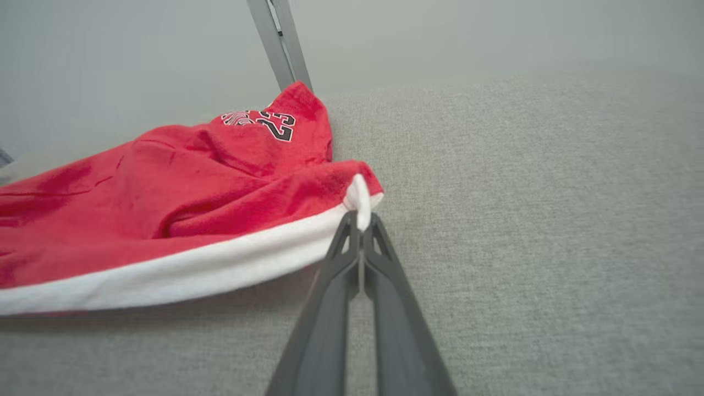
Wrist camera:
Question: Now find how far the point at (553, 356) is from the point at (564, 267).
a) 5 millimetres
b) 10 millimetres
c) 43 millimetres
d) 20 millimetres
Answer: c

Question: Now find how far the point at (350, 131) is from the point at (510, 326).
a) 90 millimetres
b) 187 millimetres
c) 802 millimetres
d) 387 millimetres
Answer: b

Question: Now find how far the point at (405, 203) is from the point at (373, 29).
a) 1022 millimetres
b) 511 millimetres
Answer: b

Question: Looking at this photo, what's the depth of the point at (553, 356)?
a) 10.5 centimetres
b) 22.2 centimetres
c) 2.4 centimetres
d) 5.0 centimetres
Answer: a

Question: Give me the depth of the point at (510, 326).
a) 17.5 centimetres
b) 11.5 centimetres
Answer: b

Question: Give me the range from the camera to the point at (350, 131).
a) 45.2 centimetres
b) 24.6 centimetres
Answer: b

